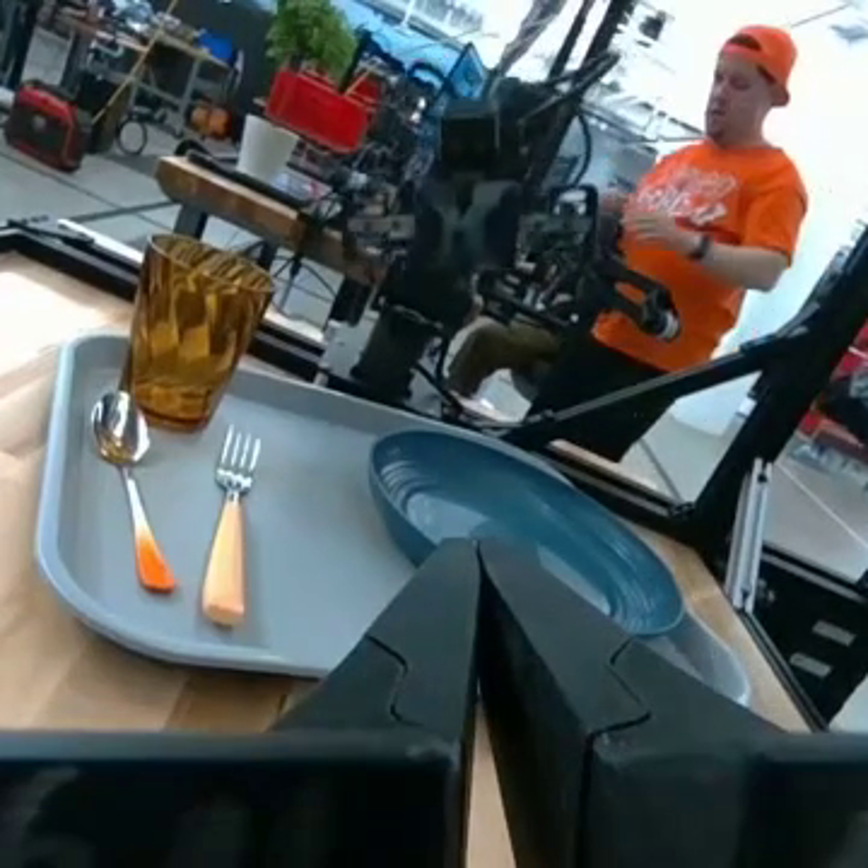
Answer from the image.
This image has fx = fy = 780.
[request] Please tell me how long the cup located at (x=203, y=290) is.
[reply] 13.0 centimeters
[request] What's the distance from my viewpoint to the cup located at (x=203, y=290)?
[reply] 50.9 centimeters
[request] Report the point-to-point distance between the orange handle located at (x=155, y=577) and the spoon located at (x=119, y=420).
[reply] 14.4 centimeters
[request] Tell me if the cup located at (x=203, y=290) is wider than 4 centimeters. (Y/N)
[reply] Y
[request] If I'm looking through this camera, how far away is the orange handle located at (x=155, y=577)?
[reply] 38.9 centimeters
[request] Work out how far the fork located at (x=242, y=444) is from the camera's viewpoint.
[reply] 57.2 centimeters
